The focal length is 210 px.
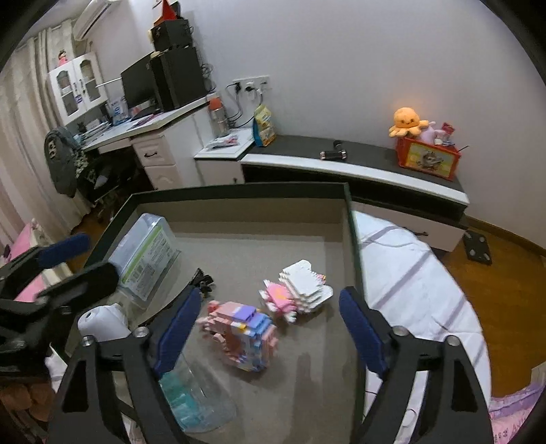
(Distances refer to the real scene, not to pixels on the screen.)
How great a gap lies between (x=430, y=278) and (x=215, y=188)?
252mm

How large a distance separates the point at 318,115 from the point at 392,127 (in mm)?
414

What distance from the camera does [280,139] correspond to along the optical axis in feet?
3.78

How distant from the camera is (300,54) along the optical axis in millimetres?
791

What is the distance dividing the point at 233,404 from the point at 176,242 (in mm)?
195

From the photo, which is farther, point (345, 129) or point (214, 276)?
point (345, 129)

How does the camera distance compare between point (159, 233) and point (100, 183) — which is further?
point (100, 183)

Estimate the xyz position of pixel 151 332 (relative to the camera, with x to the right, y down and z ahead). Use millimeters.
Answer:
(-48, 40, 70)

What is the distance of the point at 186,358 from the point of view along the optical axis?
0.494ft

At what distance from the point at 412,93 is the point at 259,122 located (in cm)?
85.1

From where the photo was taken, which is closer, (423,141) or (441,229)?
(423,141)

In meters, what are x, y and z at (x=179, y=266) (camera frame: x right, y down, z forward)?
(-0.101, 0.037, 0.221)

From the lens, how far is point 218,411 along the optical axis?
0.12 m

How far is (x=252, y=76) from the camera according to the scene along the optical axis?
3.197ft

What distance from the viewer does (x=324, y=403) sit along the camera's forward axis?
115 millimetres

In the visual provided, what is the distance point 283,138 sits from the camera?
45.47 inches

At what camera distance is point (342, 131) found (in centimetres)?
104.1
